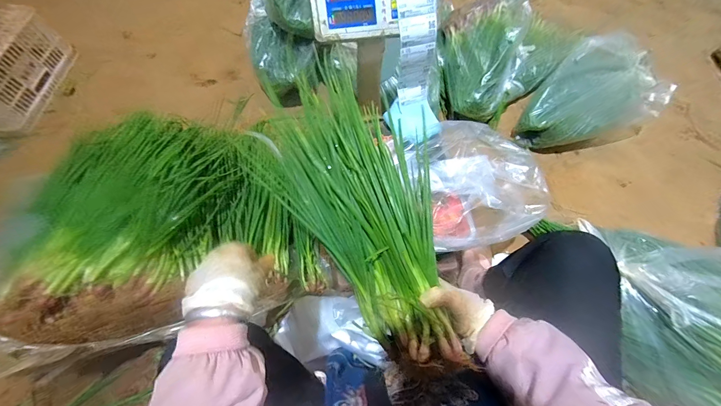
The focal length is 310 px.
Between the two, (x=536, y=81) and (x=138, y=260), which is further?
(x=536, y=81)

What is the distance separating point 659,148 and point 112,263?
1.493 metres

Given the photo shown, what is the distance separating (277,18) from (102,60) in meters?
0.735

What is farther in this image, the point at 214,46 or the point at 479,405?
the point at 214,46

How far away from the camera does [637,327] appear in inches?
26.63

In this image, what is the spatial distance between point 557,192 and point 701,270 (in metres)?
0.381

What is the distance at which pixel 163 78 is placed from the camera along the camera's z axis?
1092 mm

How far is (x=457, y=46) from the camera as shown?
38.99 inches

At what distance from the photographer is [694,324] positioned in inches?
24.39

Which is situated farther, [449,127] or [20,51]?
[20,51]

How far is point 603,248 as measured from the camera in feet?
1.462

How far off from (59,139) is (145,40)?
49.0 centimetres

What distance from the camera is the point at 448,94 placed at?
38.33 inches

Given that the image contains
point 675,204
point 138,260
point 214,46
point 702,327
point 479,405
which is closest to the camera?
point 479,405

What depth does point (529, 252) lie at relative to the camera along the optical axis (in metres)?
0.485

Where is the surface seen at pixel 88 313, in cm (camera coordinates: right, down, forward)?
(-45.0, 18.2, 51.5)

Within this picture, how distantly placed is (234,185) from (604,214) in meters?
1.068

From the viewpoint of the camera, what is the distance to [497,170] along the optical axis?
0.662m

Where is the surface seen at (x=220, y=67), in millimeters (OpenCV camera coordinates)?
(-494, -479, 1101)

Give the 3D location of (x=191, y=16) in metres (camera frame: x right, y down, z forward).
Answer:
(-0.668, -0.735, 1.231)

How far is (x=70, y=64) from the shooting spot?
111.3 cm

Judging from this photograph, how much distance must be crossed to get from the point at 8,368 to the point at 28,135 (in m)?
0.798

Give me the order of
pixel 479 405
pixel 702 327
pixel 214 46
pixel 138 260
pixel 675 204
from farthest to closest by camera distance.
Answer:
pixel 214 46 → pixel 675 204 → pixel 702 327 → pixel 138 260 → pixel 479 405
